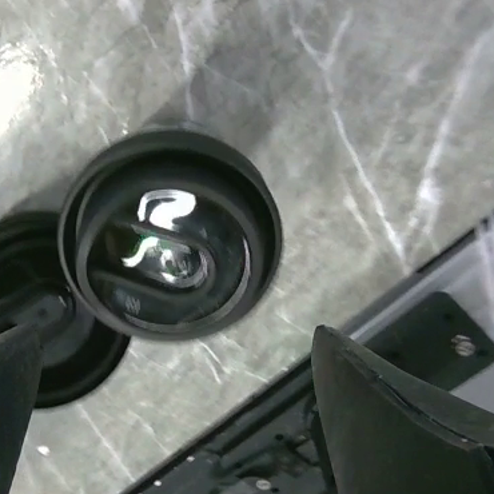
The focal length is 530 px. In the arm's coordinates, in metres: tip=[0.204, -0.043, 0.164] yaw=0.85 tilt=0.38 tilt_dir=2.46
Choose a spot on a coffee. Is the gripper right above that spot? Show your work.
Coffee: at (171, 243)
Where the gripper would land: (182, 257)
Offset right in the image ≈ -0.004 m
Offset up in the image ≈ 0.006 m
Image right, in the arm's axes = (cos(yaw), sin(yaw)) = (cos(0.85), sin(0.85)) = (0.660, 0.751)
Image up, in the arm's axes = (-sin(yaw), cos(yaw)) = (-0.751, 0.660)
Move = offset right * image right + offset up * image up = -0.004 * (0.660, 0.751) + 0.006 * (-0.751, 0.660) = (-0.007, 0.001) m
New position = tip + move = (0.204, -0.043) + (-0.007, 0.001) = (0.197, -0.042) m
Distance to move = sqrt((-0.007)^2 + 0.001^2) = 0.007 m
Lined up (within 0.02 m)? 0.007 < 0.02, so yes
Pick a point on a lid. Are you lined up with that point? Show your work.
Lid: at (24, 307)
Where the gripper would land: (182, 257)
Offset right in the image ≈ -0.081 m
Offset up in the image ≈ -0.051 m
Image right, in the arm's axes = (cos(yaw), sin(yaw)) = (cos(0.85), sin(0.85)) = (0.660, 0.751)
Image up, in the arm's axes = (-sin(yaw), cos(yaw)) = (-0.751, 0.660)
Move = offset right * image right + offset up * image up = -0.081 * (0.660, 0.751) + (-0.051) * (-0.751, 0.660) = (-0.015, -0.094) m
New position = tip + move = (0.204, -0.043) + (-0.015, -0.094) = (0.189, -0.137) m
Distance to move = sqrt((-0.015)^2 + (-0.094)^2) = 0.095 m
Lined up (within 0.02 m)? 0.095 >= 0.02, so no
